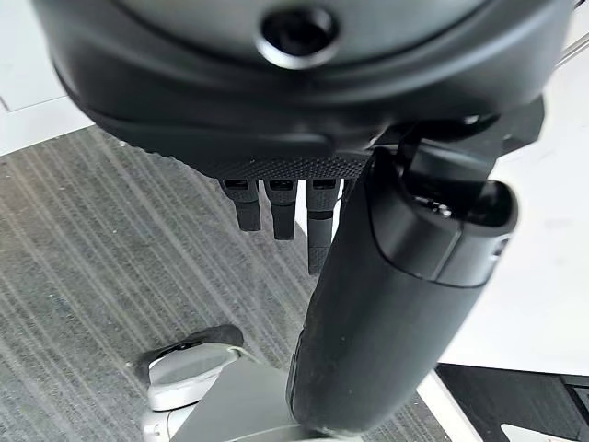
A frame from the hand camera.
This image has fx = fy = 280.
Query: Depth of the spot at pixel (31, 412) from the viewer? (Unit: mm) Roughly is fine. Return JSON.
Result: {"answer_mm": 446}
Query: Determine whether the spot at pixel (155, 137) or the spot at pixel (172, 226) is closer to the camera. Return JSON.
Result: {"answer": "spot at pixel (155, 137)"}
Query: Does the spot at pixel (407, 167) lie farther from the camera than the spot at pixel (57, 360)? Return JSON.
Result: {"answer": false}
Query: Depth estimate for the spot at pixel (88, 210), please. (Unit: mm) Roughly is fine. Return JSON.
Result: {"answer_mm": 525}
Query: Could you estimate how far the spot at pixel (225, 275) is from the camera? (Unit: mm) Roughly is fine. Return JSON.
Result: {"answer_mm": 592}
Query: distance the spot at pixel (172, 226) and the spot at pixel (57, 360)
(Unit: mm) Roughly is fine. Return JSON.
Result: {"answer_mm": 295}
Query: In three-dimensional space, how far apart are the spot at pixel (225, 275) and the spot at pixel (88, 210)? (Unit: mm) Roughly is fine. Return JSON.
Result: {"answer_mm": 282}
